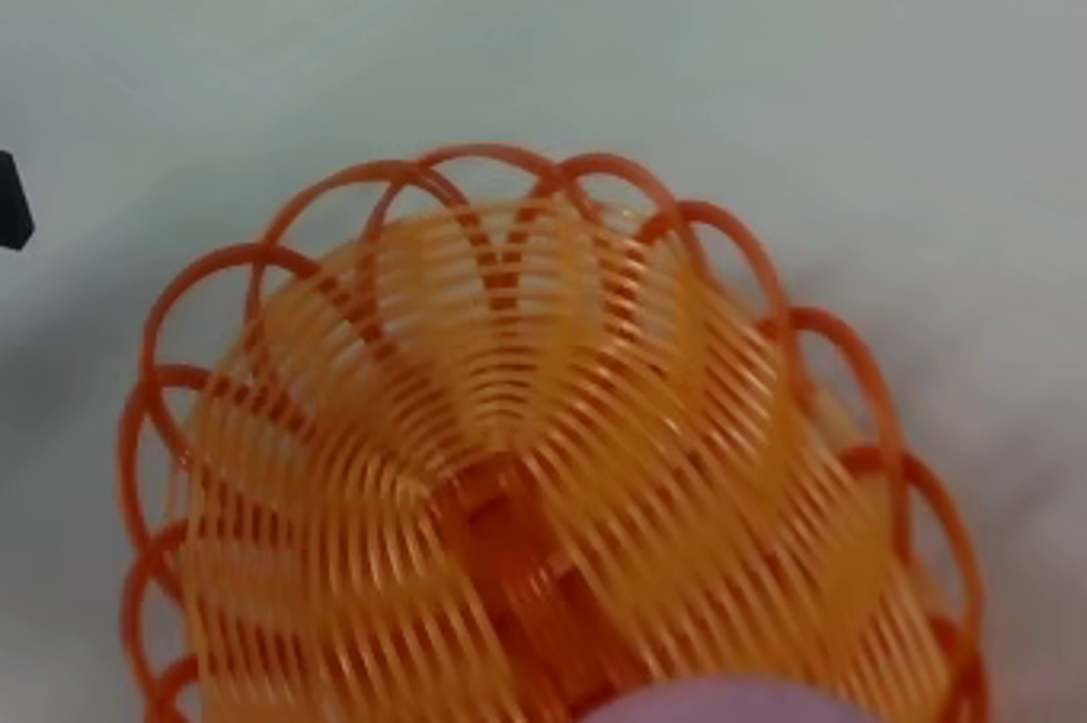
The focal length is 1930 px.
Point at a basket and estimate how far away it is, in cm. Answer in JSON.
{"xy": [503, 475], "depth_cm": 34.4}
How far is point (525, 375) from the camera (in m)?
0.353
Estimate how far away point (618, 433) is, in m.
0.337
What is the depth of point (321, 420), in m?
0.359
